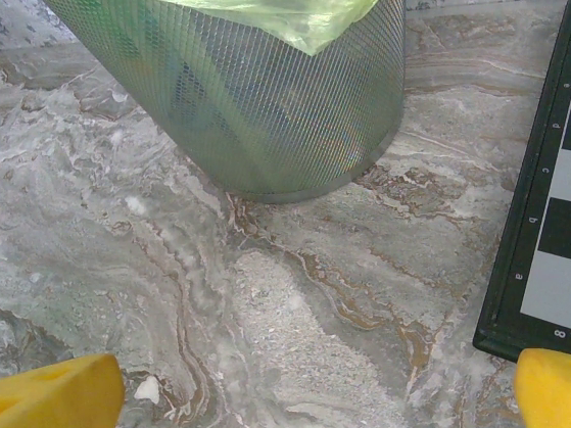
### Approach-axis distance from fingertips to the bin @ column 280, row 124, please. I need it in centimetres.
The approach depth from the fingertips to the bin @ column 280, row 124 is about 19.7 centimetres.

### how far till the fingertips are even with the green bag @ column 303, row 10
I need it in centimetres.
Looking down the gripper's axis, the fingertips are behind the green bag @ column 303, row 10 by 14.0 centimetres.

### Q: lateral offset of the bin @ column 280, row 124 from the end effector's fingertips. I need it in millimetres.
In the left-right direction, the bin @ column 280, row 124 is displaced from the claw by 23 millimetres to the left.

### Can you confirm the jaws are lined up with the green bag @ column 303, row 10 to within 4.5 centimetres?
No.

